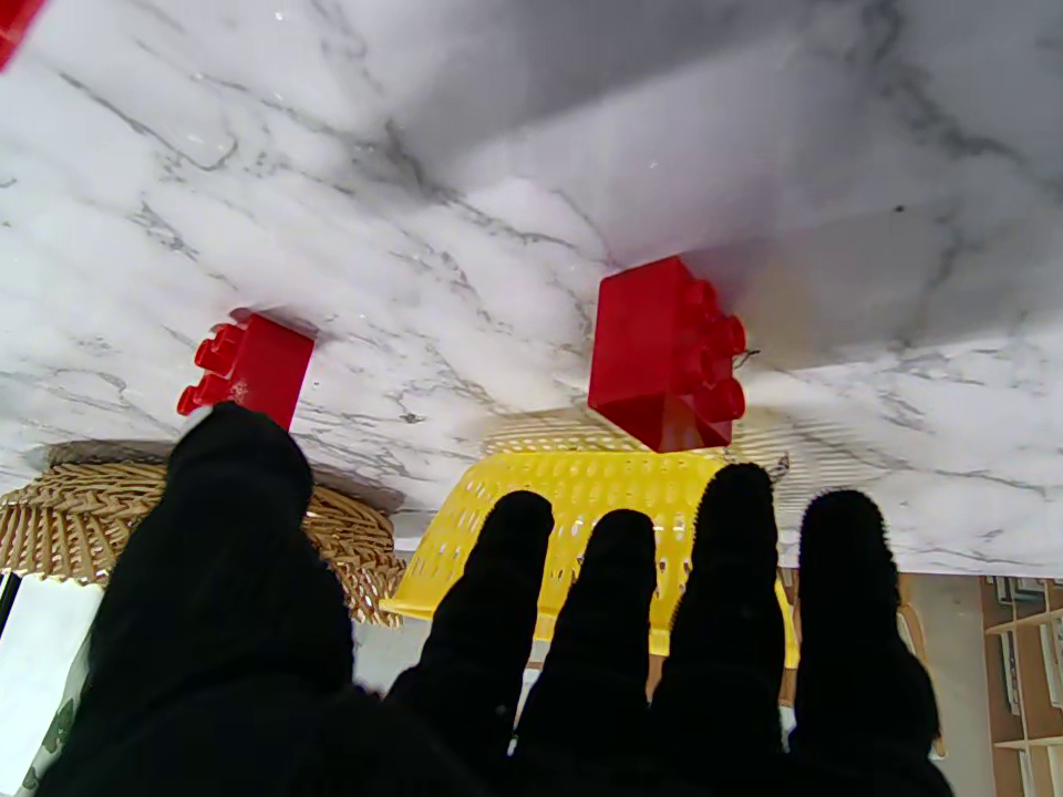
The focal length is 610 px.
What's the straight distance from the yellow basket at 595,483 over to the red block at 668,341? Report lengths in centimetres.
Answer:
approx. 10.6 centimetres
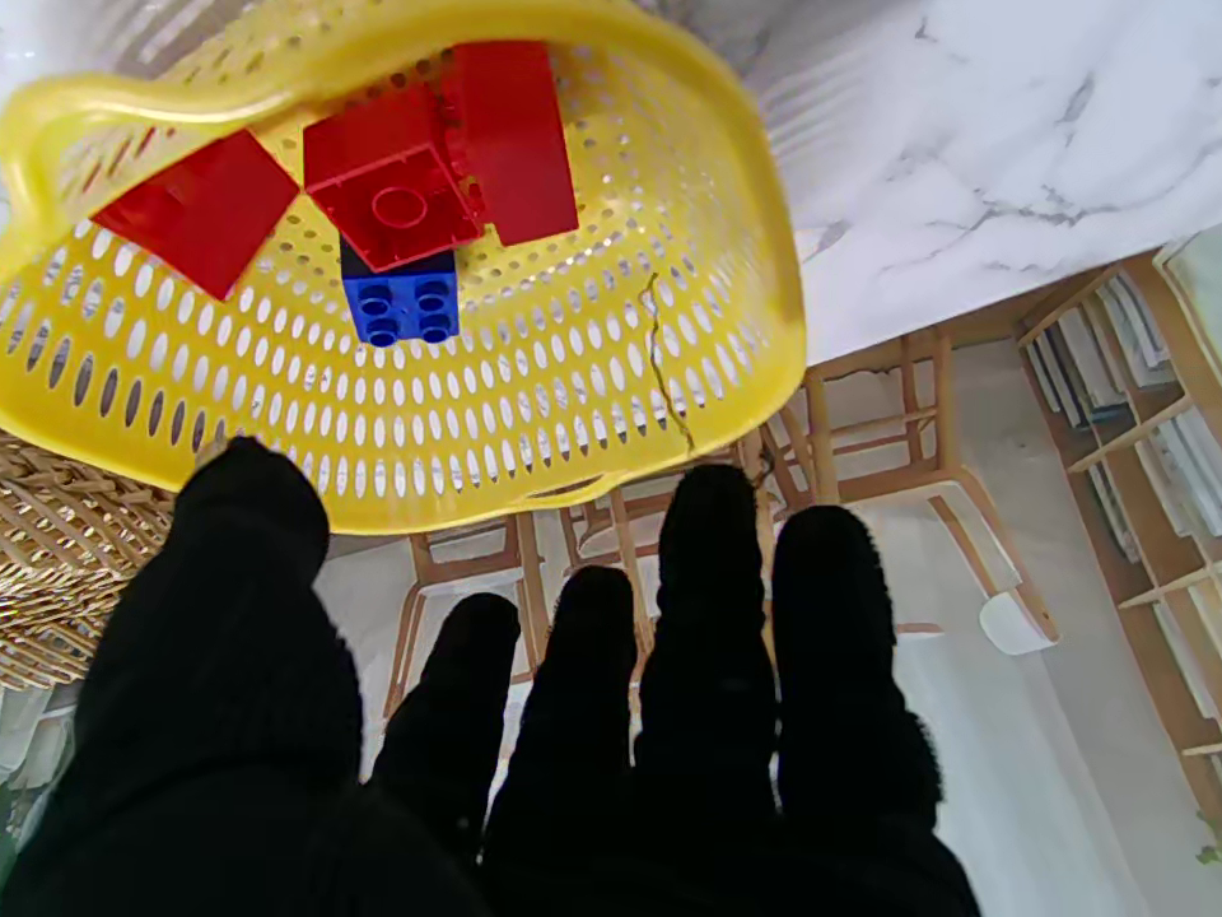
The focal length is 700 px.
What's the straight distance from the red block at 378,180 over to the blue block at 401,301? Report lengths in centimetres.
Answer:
approx. 5.2 centimetres
